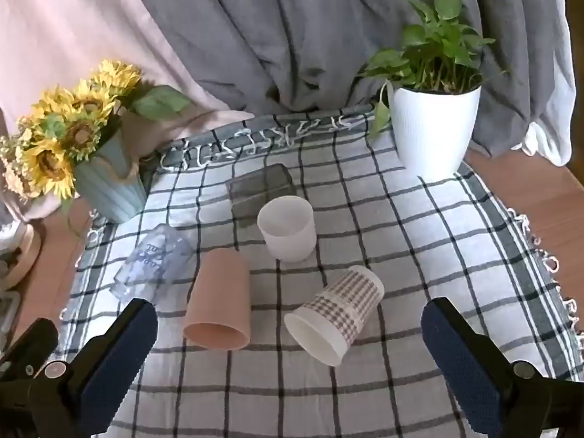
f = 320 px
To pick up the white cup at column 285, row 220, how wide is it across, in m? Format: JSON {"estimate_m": 0.063}
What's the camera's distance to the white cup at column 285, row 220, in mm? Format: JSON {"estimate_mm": 396}
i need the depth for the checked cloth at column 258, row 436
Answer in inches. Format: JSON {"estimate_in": 10.5}
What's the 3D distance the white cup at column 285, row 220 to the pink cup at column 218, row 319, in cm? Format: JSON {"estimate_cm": 14.9}
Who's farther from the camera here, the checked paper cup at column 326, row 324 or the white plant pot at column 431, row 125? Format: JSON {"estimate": "white plant pot"}
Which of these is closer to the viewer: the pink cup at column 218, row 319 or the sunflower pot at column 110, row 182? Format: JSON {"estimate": "pink cup"}
